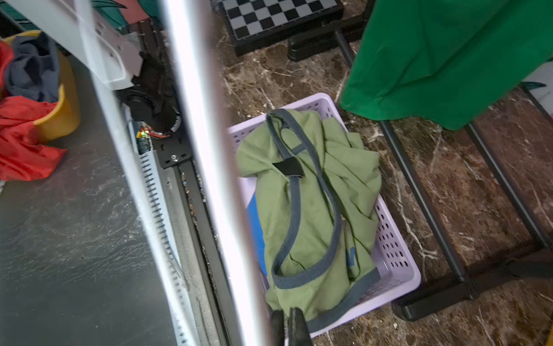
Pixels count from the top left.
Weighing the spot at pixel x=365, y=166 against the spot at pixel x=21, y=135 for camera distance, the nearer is the spot at pixel x=365, y=166.
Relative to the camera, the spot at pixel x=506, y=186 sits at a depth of 40.9 cm.
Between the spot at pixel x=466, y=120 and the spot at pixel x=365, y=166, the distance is 26.2 cm.
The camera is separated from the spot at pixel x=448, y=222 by 41.4 cm.
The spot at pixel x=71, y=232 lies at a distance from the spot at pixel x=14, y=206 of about 14.7 cm.
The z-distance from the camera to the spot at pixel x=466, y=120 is 43.4 cm.
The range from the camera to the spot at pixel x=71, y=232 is 45.9 cm.
